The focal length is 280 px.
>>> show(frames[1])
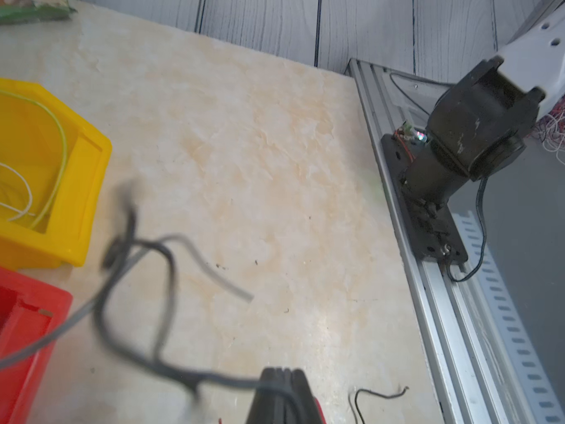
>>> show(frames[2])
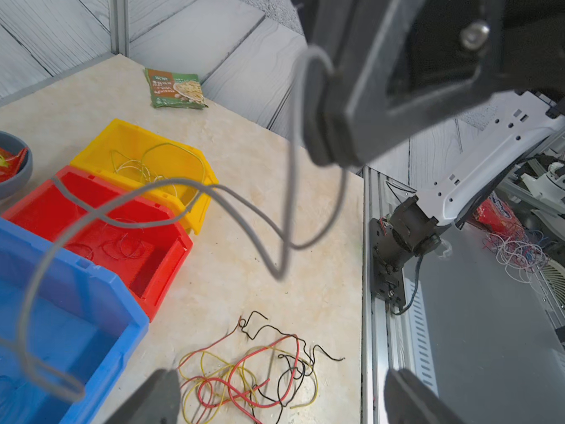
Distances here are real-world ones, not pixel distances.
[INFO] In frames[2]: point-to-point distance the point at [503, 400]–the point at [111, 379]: 0.599 m
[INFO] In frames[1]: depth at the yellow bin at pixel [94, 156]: 0.228 m
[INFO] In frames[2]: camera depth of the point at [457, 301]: 0.591 m
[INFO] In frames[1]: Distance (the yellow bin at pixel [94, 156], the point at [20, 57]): 0.212 m
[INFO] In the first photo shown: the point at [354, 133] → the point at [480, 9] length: 0.362 m
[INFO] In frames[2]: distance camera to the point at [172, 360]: 0.328 m
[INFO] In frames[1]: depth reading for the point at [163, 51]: 0.404 m
